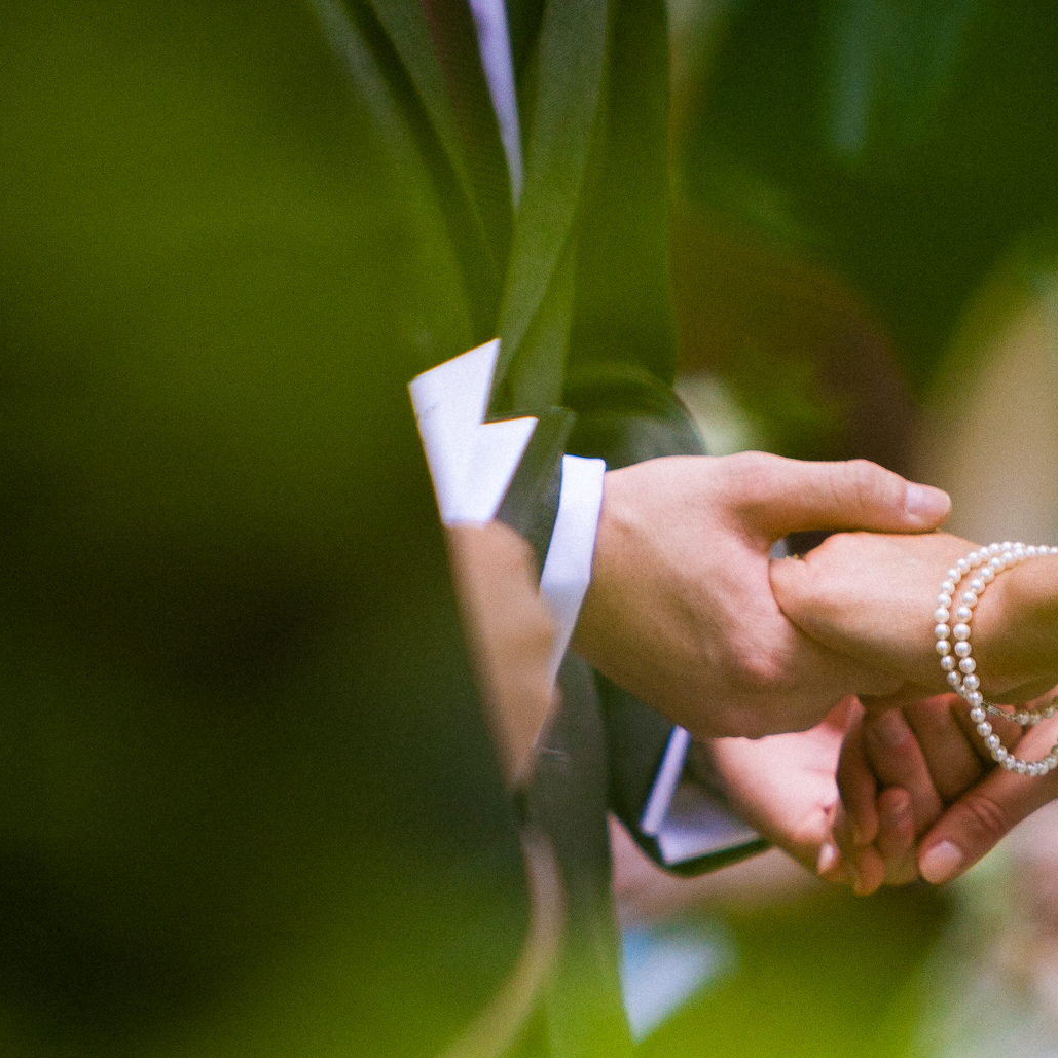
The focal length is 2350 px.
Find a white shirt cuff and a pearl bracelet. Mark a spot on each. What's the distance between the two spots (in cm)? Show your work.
White shirt cuff: pixel (571, 549), depth ≈ 75.6 cm
Pearl bracelet: pixel (964, 659), depth ≈ 75.2 cm
Offset across the image ≈ 13.1 cm
Depth offset = 75.6 − 75.2 = 0.4 cm
Total distance = √(offset across the image² + depth offset²) = √(13.1² + 0.4²) = 13.1 cm
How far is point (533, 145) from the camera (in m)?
0.726
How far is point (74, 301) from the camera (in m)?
0.320
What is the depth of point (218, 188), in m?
0.329
